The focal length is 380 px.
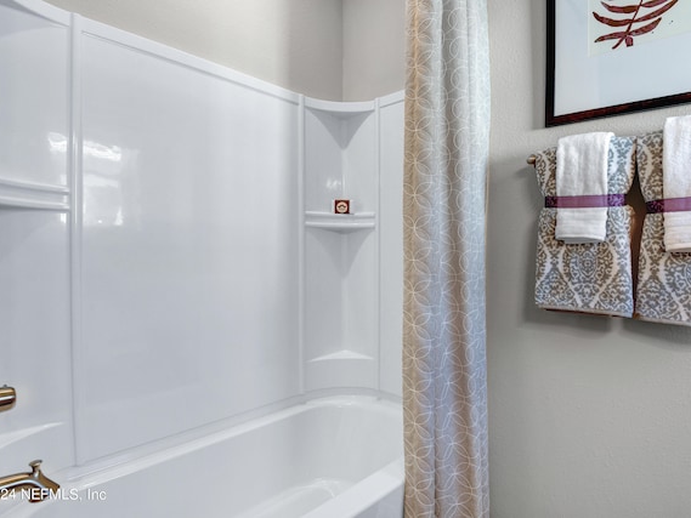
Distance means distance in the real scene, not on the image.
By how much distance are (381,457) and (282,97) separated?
1715 millimetres

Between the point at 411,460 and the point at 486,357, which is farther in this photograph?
the point at 486,357

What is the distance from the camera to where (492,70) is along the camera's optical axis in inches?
54.5

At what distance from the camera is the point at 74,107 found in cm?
125

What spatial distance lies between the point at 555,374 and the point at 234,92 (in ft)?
5.40

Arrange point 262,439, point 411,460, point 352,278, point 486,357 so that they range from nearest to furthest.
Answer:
point 411,460 < point 486,357 < point 262,439 < point 352,278

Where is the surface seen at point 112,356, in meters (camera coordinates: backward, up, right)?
(-1.33, -0.33, -0.79)

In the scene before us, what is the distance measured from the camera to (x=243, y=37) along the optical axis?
66.2 inches

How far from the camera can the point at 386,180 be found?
6.11ft

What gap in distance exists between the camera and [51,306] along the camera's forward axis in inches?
48.2

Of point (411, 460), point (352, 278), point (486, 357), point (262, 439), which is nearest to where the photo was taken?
point (411, 460)

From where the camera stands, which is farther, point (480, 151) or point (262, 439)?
point (262, 439)

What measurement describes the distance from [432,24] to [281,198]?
0.97 meters

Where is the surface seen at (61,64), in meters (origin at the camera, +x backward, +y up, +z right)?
(-1.23, 0.61, -0.89)

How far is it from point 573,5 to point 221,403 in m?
1.93

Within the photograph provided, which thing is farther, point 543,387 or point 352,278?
point 352,278

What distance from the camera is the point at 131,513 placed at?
4.33ft

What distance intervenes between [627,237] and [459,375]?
24.9 inches

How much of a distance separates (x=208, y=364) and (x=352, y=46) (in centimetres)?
175

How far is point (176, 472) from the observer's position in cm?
143

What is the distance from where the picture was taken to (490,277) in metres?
1.40

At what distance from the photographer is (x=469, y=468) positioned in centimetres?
120

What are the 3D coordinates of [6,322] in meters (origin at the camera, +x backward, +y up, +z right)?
(-1.16, -0.19, -0.99)
